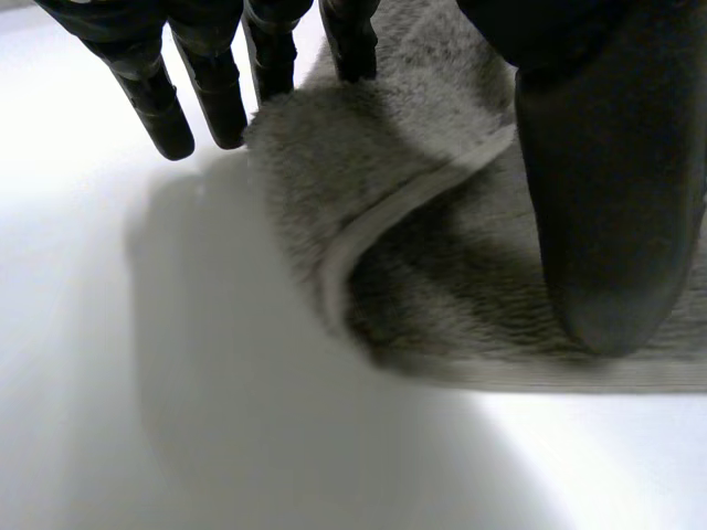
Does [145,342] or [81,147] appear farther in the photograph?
[81,147]

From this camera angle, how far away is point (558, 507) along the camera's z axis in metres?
0.164

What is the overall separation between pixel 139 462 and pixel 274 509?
0.058 meters

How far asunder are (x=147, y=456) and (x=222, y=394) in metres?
0.037

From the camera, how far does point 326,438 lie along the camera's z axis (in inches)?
6.98

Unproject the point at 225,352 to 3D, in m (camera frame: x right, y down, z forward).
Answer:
(-0.058, 0.038, 0.195)

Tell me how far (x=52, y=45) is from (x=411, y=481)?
397 mm

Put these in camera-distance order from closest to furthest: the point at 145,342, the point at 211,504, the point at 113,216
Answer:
the point at 211,504, the point at 145,342, the point at 113,216

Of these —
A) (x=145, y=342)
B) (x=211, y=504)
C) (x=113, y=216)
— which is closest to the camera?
(x=211, y=504)

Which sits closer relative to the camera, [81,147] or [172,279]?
[172,279]

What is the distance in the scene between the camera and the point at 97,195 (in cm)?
24.6

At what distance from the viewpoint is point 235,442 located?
17.7 cm

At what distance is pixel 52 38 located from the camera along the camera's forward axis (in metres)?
0.339

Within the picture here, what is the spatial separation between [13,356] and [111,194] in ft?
0.321

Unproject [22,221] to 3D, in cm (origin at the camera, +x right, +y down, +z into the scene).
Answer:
(-18.4, -2.6, 23.8)

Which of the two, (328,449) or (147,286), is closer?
(328,449)

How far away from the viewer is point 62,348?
0.196m

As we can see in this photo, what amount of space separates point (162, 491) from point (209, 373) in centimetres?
4.8

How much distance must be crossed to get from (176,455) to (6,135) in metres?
0.236

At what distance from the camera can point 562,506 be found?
16.4cm

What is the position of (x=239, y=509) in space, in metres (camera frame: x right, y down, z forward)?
(-0.044, 0.092, 0.165)

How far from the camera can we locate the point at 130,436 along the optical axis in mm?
178

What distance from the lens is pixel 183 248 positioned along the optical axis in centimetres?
22.6
